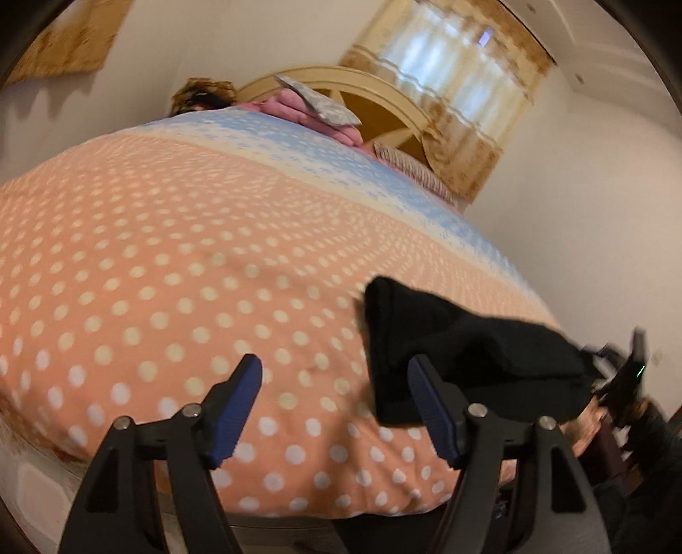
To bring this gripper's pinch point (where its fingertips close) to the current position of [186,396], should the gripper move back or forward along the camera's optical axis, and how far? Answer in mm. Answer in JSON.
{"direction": "back", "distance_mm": 27}

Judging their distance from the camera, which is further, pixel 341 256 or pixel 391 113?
pixel 391 113

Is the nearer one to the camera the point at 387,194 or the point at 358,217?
the point at 358,217

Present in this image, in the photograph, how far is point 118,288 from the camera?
0.118 m

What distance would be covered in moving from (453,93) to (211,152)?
197.8 centimetres

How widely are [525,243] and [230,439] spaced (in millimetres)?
2390

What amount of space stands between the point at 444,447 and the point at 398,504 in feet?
0.274

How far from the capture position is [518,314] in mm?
494

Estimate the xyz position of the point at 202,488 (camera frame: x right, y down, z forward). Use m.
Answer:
(-0.031, 0.047, 0.043)

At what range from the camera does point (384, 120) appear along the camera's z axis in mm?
1530

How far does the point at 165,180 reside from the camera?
0.222 meters

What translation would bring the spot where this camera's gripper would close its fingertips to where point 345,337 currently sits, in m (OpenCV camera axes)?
(0.009, -0.001, 0.057)

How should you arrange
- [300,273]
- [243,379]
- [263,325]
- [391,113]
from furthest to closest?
1. [391,113]
2. [300,273]
3. [263,325]
4. [243,379]

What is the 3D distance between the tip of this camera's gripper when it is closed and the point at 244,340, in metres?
0.055

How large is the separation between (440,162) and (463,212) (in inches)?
22.93

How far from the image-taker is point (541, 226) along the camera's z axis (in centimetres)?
160.0

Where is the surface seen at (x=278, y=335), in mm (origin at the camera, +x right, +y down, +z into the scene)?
(-34, 29, 161)

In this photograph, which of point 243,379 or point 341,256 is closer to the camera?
point 243,379

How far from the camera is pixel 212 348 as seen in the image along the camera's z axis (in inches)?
5.14

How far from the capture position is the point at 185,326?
0.426 ft

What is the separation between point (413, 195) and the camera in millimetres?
915

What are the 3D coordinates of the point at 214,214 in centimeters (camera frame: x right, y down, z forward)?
(-11.1, -7.0, 21.7)

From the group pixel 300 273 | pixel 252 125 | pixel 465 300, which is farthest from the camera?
pixel 252 125

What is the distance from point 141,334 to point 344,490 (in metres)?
0.135

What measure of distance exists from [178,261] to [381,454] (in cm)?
18.2

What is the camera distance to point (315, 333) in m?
0.176

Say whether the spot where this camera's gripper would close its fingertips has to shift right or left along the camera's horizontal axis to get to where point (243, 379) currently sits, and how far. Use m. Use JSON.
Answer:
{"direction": "left", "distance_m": 0.035}
